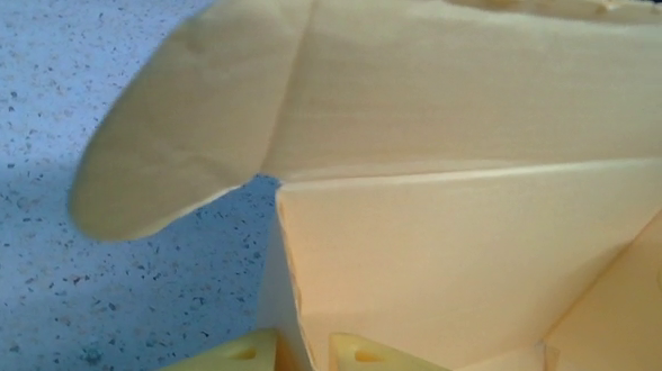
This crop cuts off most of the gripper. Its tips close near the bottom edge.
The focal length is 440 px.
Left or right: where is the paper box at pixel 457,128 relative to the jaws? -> To center on the paper box at pixel 457,128, the arm must translate right.
